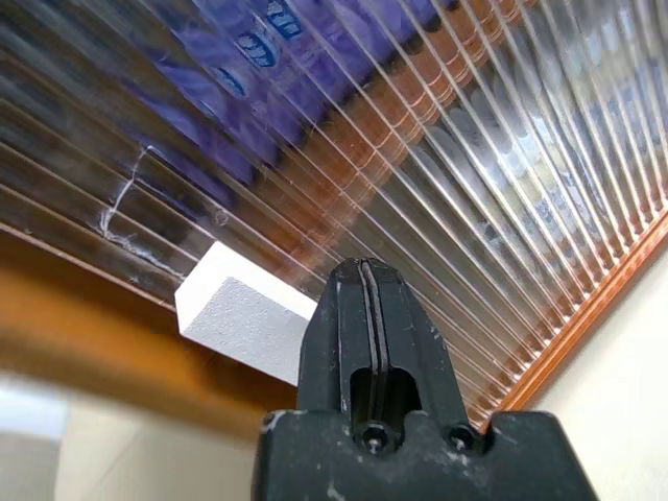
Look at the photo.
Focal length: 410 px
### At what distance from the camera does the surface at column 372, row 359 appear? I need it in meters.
0.071 meters

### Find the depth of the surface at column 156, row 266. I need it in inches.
4.0 inches

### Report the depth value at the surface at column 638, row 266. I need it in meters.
0.193 meters

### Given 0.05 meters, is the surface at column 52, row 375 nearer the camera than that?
No

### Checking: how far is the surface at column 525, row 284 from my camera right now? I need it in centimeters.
19.0 centimeters

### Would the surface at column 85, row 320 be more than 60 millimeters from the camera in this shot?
Yes

